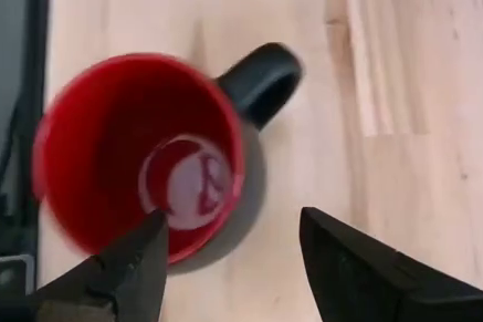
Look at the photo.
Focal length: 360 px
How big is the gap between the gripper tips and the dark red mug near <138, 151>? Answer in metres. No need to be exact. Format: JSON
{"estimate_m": 0.13}
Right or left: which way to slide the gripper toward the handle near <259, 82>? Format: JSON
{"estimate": "right"}
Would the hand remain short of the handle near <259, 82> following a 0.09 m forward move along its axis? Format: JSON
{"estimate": false}
